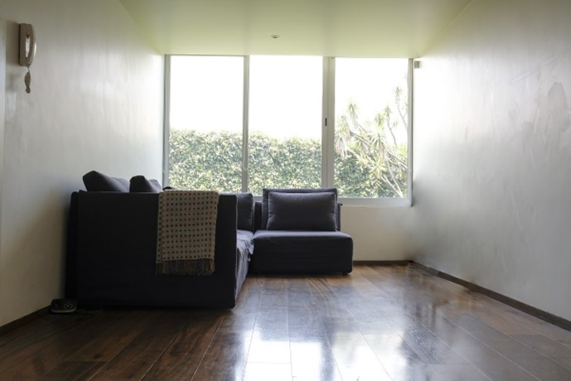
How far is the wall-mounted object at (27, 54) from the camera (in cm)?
298.6
